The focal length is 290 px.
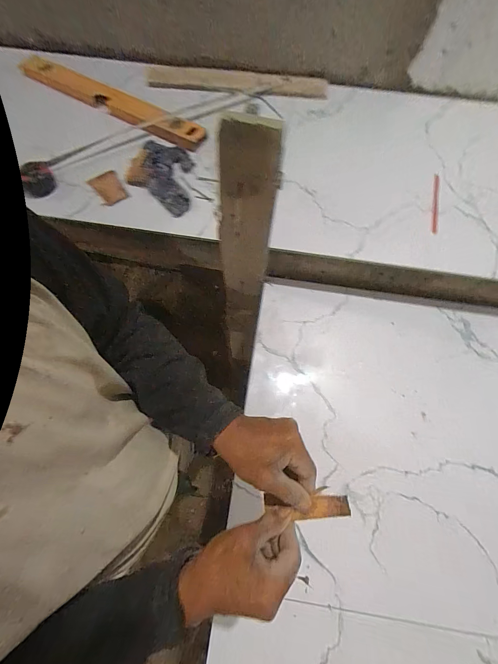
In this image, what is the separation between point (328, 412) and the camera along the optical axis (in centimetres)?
58.6

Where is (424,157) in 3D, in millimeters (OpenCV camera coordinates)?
(412, -409, 684)

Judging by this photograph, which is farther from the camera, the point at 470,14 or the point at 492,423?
the point at 470,14

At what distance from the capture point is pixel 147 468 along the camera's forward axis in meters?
0.353

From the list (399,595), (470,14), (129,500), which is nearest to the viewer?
(129,500)

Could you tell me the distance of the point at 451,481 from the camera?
0.534 meters

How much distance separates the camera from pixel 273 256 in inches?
25.49

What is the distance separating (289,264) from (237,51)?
644 millimetres

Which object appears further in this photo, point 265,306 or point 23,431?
point 265,306

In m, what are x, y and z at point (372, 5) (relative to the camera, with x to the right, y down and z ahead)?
(0.284, -0.748, 0.668)

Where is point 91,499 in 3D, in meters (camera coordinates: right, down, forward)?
(-0.153, 0.163, 0.283)

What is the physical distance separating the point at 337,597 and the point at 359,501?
145mm

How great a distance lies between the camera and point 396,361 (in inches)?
24.59

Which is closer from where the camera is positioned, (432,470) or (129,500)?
(129,500)

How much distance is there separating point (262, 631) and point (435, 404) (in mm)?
496

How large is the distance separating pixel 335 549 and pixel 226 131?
2.171 feet

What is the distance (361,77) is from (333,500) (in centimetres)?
114.2

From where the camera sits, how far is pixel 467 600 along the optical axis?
1.544 ft

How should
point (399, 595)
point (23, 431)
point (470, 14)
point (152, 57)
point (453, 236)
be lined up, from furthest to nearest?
point (152, 57), point (470, 14), point (453, 236), point (399, 595), point (23, 431)

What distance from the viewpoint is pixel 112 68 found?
0.832 meters

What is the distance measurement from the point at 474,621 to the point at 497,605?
48 millimetres

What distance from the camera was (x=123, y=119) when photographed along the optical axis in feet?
2.532

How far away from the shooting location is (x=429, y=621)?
1.499 feet
